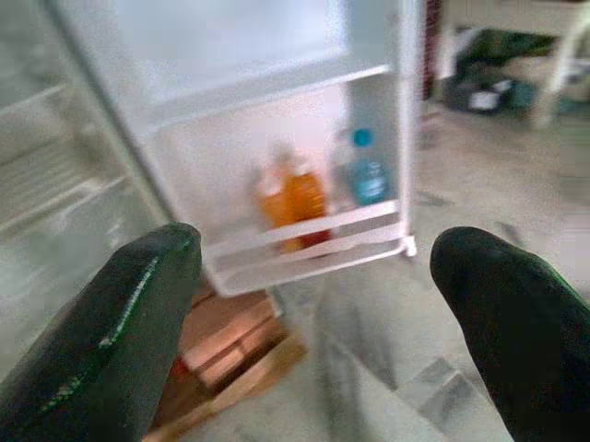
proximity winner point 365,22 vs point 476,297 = point 476,297
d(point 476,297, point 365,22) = 46.8 cm
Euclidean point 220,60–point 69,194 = 36.2 cm
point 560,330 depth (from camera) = 6.0 cm
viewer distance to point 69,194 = 62.6 cm
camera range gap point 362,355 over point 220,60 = 37.9 cm
